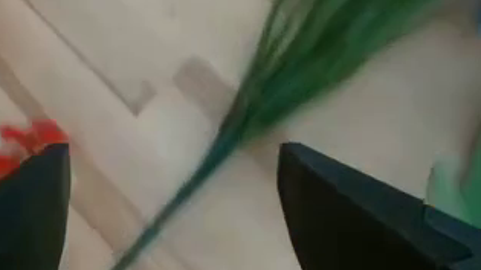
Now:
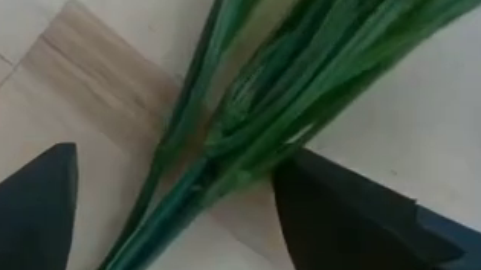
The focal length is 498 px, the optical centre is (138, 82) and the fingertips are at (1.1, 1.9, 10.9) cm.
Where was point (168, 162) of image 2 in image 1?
[228, 122]
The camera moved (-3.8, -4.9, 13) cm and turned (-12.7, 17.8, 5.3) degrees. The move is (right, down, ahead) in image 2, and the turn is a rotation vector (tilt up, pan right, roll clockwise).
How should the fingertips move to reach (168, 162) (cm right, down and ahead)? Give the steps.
In image 1: (228, 122)
Lens distortion: small
Corrected for the turn = (228, 122) rotated by (12.7, -17.8, -5.3) degrees = (70, 9)
Shift in y = 9 - 162 = -153 px
Pixels from centre = 9 - 82 = -73 px
Depth = (focal length * move down - pixels from centre * move ahead) / shift = (498 * (-4.9) - (-73) * 13) / (-153) = (-2440.2 - (-949)) / (-153) = -1491.2 / (-153) = 9.7 cm
Right of the camera = (x - centre x) * depth / focal length = (168 - 138) * 9.7 / 498 = 0.6 cm
Down from the camera = (y - centre y) * depth / focal length = (162 - 82) * 9.7 / 498 = 1.6 cm
From the fingertips = (right, down, depth) - fingertips = (0.6, 1.6, 9.7) - (1.1, 1.9, 10.9) = (-0.5, -0.3, -1.2) cm
Is that point where the fingertips would close? yes
